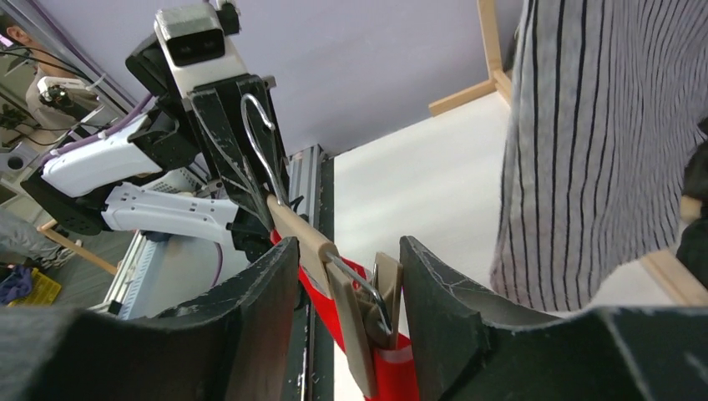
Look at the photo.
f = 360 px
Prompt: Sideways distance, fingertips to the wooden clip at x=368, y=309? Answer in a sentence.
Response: To line the gripper up with the wooden clip at x=368, y=309, it needs to move 0.3 inches right.

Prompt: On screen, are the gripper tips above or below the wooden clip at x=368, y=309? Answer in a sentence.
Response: In the photo, the gripper tips are above the wooden clip at x=368, y=309.

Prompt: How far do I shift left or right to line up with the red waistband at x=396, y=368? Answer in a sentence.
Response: Seen from the wrist camera, the red waistband at x=396, y=368 is offset from the fingertips by 0.7 inches right.

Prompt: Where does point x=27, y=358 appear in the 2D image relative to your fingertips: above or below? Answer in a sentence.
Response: In the 2D image, point x=27, y=358 is below the fingertips.

